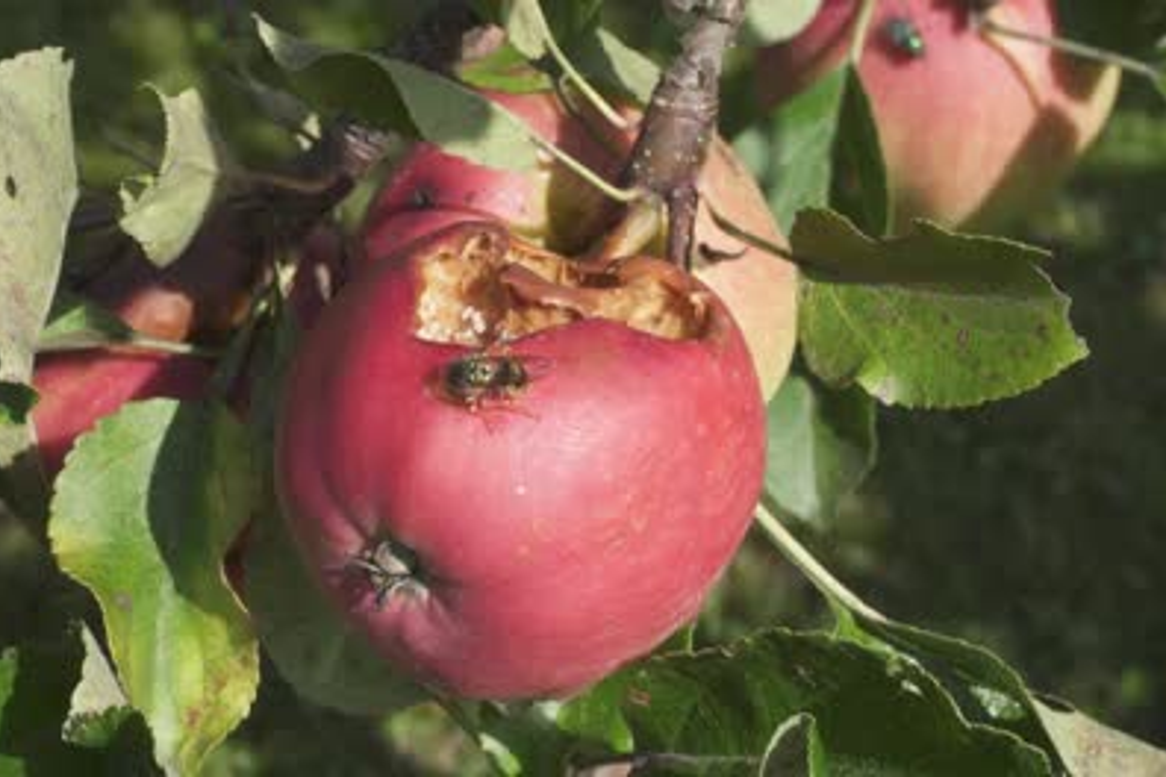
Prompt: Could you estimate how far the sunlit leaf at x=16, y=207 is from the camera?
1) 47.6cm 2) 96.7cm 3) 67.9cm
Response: 1

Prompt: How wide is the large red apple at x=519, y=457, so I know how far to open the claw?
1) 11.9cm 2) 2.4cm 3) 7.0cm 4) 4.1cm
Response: 3

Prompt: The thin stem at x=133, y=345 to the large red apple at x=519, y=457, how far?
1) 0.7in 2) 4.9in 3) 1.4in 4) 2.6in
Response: 2

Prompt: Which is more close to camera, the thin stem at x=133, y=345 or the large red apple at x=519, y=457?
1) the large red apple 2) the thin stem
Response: 1

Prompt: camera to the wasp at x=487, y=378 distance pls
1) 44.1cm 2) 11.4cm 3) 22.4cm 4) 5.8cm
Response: 1

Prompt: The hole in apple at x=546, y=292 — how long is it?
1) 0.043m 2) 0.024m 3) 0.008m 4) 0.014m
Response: 1

